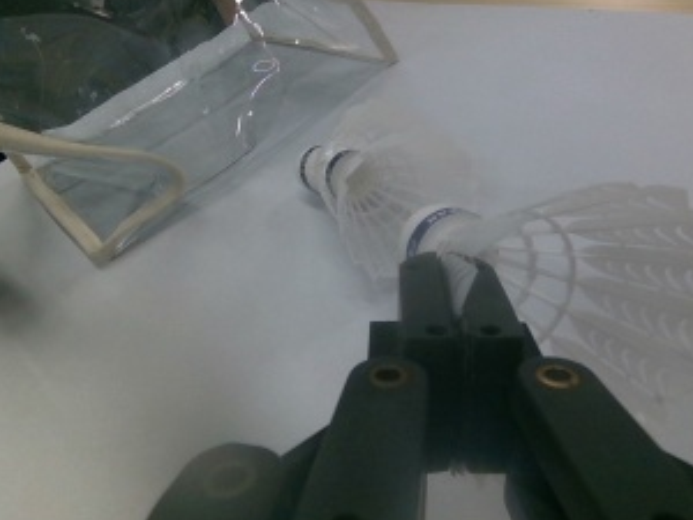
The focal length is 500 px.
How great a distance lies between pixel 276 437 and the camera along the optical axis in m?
0.184

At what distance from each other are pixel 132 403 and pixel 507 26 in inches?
13.05

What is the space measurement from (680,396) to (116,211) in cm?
32.2

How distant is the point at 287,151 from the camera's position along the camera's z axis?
1.087ft

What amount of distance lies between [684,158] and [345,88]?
0.760 feet

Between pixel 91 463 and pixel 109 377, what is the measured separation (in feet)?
0.136

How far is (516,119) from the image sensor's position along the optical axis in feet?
0.884

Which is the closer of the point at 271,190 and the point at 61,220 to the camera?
the point at 271,190

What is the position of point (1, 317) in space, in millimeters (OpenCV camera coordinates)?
(-197, 33, 307)

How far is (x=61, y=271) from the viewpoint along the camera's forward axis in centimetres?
31.9

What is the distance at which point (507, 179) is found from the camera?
0.783ft

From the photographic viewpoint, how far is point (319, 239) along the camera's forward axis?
25.6 centimetres

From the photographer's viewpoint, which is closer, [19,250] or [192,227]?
[192,227]

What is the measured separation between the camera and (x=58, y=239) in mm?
350

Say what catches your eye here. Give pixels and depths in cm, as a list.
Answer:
- bag (222, 116): 40.4 cm
- blue-banded cork (440, 225): 15.4 cm

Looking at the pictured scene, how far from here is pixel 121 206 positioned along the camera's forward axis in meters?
0.336

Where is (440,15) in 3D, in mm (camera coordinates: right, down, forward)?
(77, -200, 403)

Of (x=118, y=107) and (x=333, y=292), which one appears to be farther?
(x=118, y=107)
